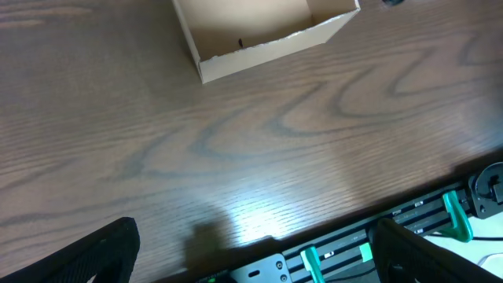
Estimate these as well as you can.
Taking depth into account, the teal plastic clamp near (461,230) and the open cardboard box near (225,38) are 44.7 centimetres apart.
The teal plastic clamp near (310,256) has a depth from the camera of 34.8 centimetres.
